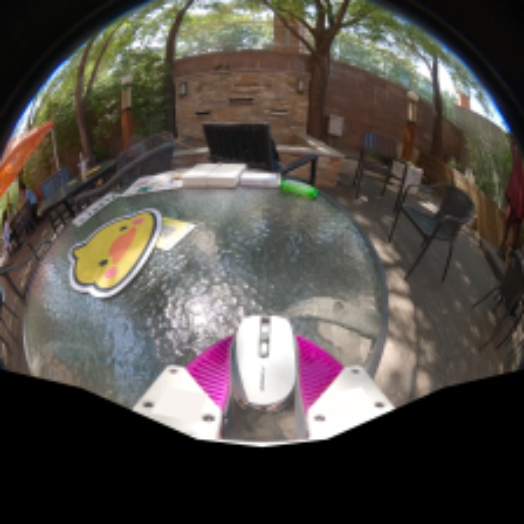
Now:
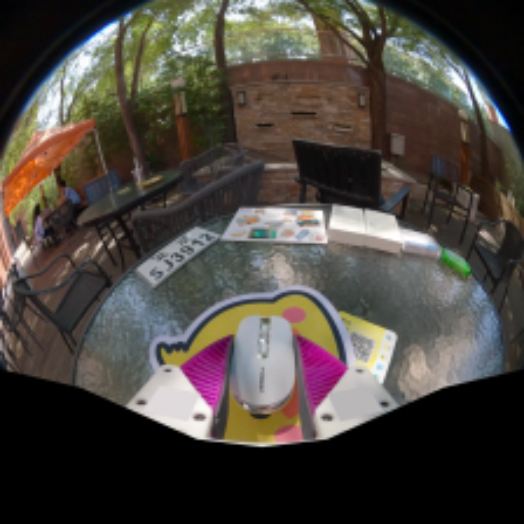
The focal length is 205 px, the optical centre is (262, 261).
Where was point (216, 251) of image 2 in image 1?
[115, 202]
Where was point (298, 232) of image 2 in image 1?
[166, 184]
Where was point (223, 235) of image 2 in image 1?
[122, 194]
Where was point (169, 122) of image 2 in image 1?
[115, 117]
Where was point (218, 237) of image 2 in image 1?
[119, 195]
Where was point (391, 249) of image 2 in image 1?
[228, 184]
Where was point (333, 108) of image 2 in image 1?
[270, 94]
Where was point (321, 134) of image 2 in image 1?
[257, 119]
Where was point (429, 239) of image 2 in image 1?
[273, 174]
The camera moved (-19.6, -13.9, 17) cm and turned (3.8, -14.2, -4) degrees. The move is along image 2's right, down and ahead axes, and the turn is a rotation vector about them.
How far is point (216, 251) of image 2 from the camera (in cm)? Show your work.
In image 1: (115, 202)
Lens distortion: too large to triangulate
Depth by eye ≈ 38.0 cm
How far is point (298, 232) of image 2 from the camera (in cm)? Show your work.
In image 1: (166, 184)
Lens distortion: too large to triangulate
Depth by eye ≈ 40.7 cm
